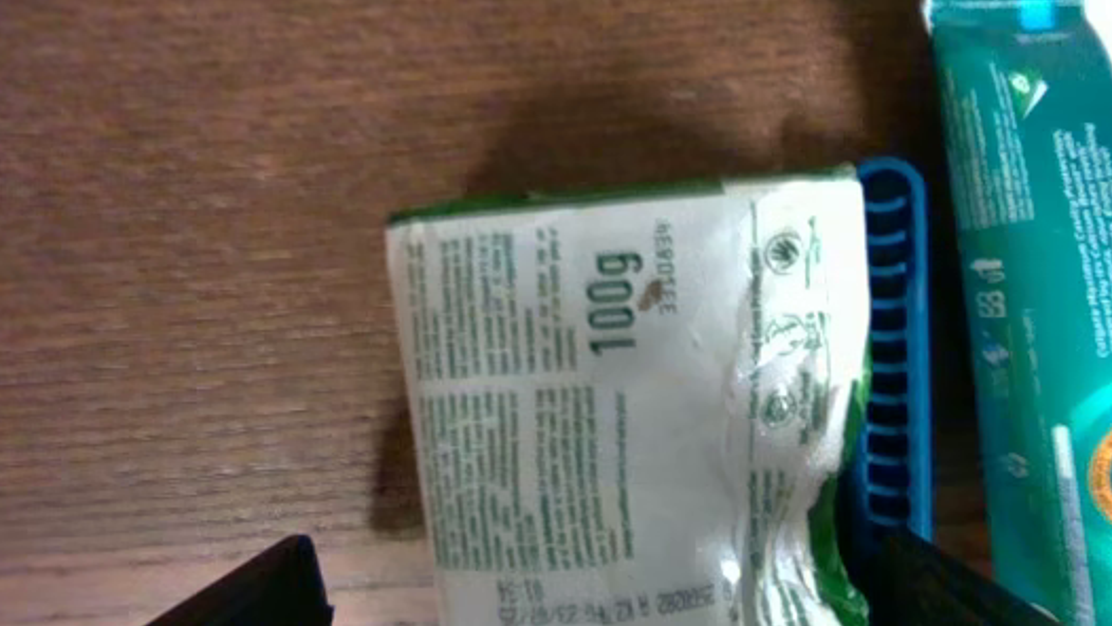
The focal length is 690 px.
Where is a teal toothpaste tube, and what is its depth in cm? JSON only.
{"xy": [1028, 11], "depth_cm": 9.1}
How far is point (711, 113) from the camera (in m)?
0.101
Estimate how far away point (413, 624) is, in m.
0.111
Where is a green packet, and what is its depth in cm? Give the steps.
Location: (637, 322)
Edge pixels: (419, 472), (856, 437)
Size in the image = sqrt((856 - 419)^2 + (472 - 437)^2) = 438 px
Physical size: about 5.0 cm
Depth = focal length * physical size / size in the image = 690 * 5.0 / 438 = 7.9 cm
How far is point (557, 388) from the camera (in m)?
0.075
